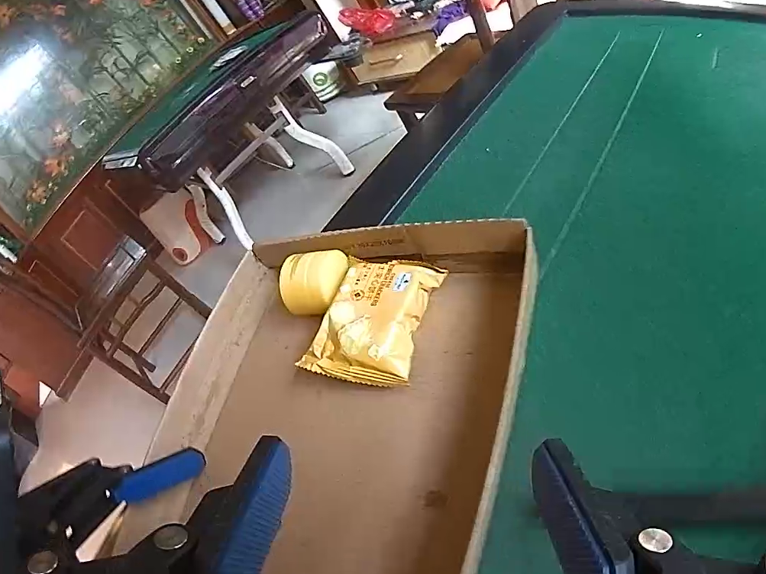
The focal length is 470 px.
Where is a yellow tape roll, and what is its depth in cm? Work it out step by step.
Pixel: (311, 282)
Edges: (292, 314), (323, 250)
Size in the image = √((323 - 292)² + (314 - 250)²) = 71 px
Actual size ≈ 4.4 cm
Depth = focal length × actual size / size in the image = 470 × 4.4 / 71 = 29.1 cm
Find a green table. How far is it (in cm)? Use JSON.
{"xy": [685, 178], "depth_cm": 25.3}
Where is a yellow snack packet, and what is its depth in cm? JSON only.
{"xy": [368, 327], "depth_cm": 24.8}
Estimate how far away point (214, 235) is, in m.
2.183
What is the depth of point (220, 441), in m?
0.280
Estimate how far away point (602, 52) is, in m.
0.383
